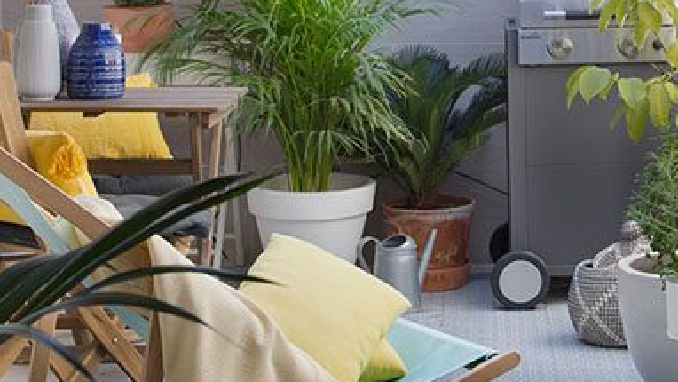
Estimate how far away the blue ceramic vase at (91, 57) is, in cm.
483.2
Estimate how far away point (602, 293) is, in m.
5.020
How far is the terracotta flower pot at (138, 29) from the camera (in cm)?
619.9
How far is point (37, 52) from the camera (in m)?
4.891
